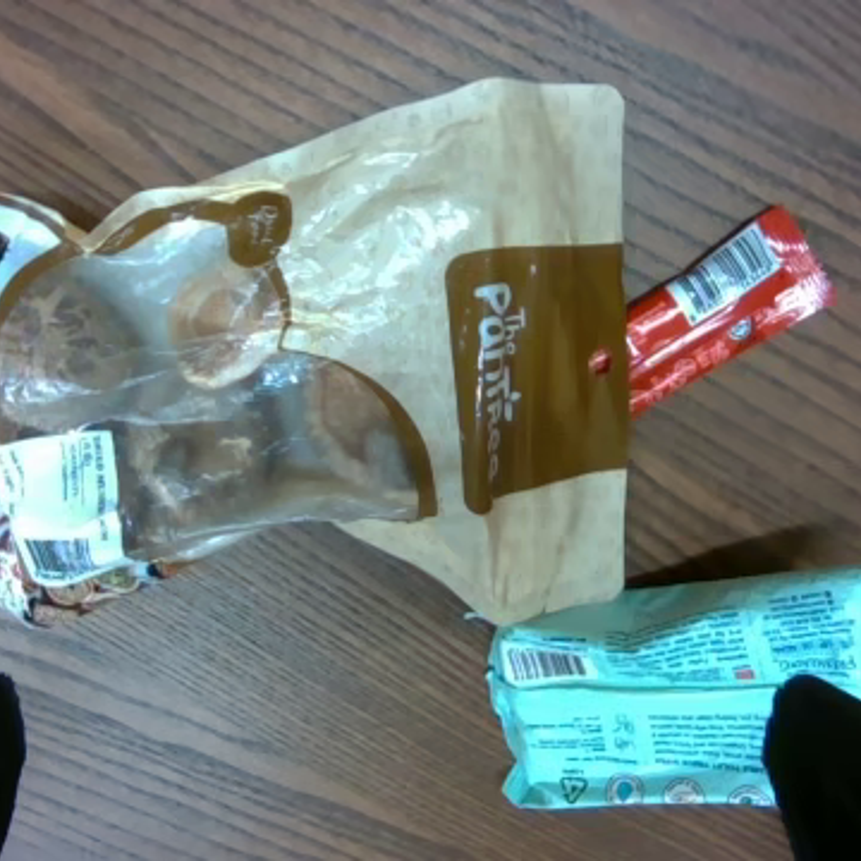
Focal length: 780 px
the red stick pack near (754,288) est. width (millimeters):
30
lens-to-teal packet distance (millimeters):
241
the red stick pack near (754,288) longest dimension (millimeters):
62
